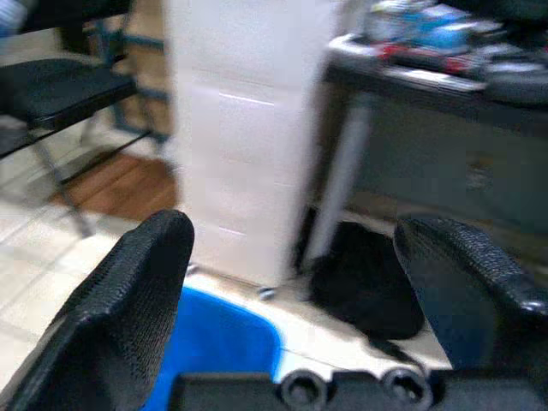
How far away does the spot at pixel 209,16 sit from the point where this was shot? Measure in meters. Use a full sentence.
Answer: The camera is separated from the spot at pixel 209,16 by 0.580 meters.
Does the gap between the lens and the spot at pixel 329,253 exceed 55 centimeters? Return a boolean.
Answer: true
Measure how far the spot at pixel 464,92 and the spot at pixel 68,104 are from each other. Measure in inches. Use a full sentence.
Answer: Measured point to point, the spot at pixel 464,92 and the spot at pixel 68,104 are 37.0 inches apart.
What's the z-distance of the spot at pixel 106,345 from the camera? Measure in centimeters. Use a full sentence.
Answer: The distance from the camera to the spot at pixel 106,345 is 6.1 centimeters.
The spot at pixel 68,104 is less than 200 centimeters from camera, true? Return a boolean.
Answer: true
